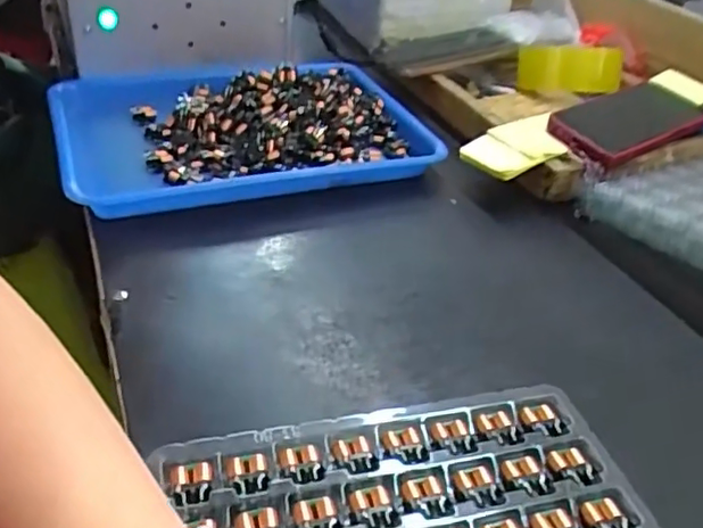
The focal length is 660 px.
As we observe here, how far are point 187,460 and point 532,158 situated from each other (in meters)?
0.402

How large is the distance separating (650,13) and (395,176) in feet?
1.250

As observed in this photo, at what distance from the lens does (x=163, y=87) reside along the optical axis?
27.41 inches

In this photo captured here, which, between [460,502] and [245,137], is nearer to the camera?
[460,502]

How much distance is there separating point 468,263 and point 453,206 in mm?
81

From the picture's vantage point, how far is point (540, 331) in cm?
46.1

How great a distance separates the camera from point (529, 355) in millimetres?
447

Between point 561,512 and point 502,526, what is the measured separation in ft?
0.105

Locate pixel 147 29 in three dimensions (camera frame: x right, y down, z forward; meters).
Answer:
(-0.213, -0.245, 0.693)

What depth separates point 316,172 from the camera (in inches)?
22.70

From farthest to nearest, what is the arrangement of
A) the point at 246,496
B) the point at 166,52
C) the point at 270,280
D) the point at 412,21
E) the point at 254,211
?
the point at 412,21
the point at 166,52
the point at 254,211
the point at 270,280
the point at 246,496

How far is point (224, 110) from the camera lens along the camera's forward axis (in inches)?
25.20

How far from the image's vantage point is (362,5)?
832 mm

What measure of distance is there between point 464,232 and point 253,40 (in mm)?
335

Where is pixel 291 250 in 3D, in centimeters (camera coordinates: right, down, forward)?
(-4.7, -1.0, 52.1)

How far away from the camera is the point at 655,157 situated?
2.019 ft

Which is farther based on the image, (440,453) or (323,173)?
(323,173)

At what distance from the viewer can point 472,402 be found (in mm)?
380

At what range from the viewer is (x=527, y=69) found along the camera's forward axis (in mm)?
766

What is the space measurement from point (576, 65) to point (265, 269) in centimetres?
47.7

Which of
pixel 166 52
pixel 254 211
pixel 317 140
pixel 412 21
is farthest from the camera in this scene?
pixel 412 21

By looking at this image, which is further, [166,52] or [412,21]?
[412,21]

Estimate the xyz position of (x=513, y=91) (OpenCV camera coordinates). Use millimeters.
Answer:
(189, -201, 773)
